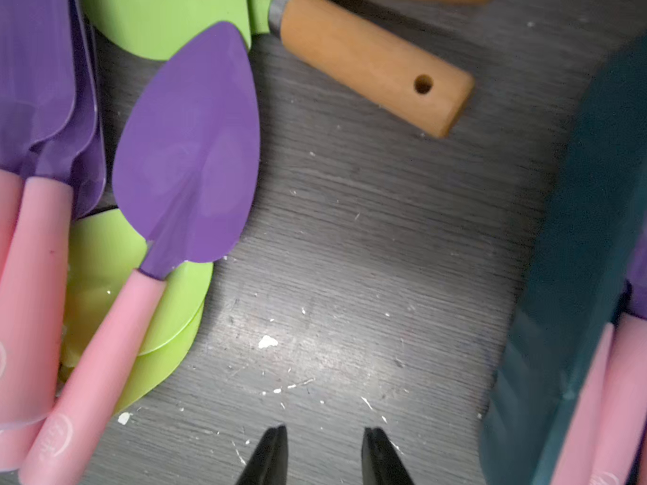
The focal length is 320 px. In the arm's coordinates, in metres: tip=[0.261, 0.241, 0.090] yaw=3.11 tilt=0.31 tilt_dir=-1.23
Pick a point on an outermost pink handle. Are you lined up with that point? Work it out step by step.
Outermost pink handle: at (55, 463)
Spot straight below the gripper: (351, 334)
Error right in the picture: about -0.128 m
Error up in the picture: about -0.042 m
Picture right, in the arm's axes = (cos(yaw), sin(yaw)) = (cos(3.11), sin(3.11)) = (-1.000, 0.032)
Picture up, in the arm's axes = (-sin(yaw), cos(yaw)) = (-0.032, -1.000)
Move = error right * picture right + error up * picture up = -0.128 * (-1.000, 0.032) + (-0.042) * (-0.032, -1.000) = (0.129, 0.038) m
Goal = tip + move = (0.261, 0.241) + (0.129, 0.038) = (0.390, 0.279) m
Distance to move = sqrt(0.129^2 + 0.038^2) = 0.134 m
Lined up (within 0.02 m)? 0.134 >= 0.02, so no
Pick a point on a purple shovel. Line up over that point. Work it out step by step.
Purple shovel: at (187, 150)
Spot straight below the gripper: (351, 334)
Error right in the picture: about -0.075 m
Error up in the picture: about 0.088 m
Picture right, in the arm's axes = (cos(yaw), sin(yaw)) = (cos(3.11), sin(3.11)) = (-1.000, 0.032)
Picture up, in the arm's axes = (-sin(yaw), cos(yaw)) = (-0.032, -1.000)
Move = error right * picture right + error up * picture up = -0.075 * (-1.000, 0.032) + 0.088 * (-0.032, -1.000) = (0.072, -0.090) m
Goal = tip + move = (0.261, 0.241) + (0.072, -0.090) = (0.333, 0.151) m
Distance to move = sqrt(0.072^2 + (-0.090)^2) = 0.115 m
Lined up before the move (within 0.02 m)? 0.115 >= 0.02, so no
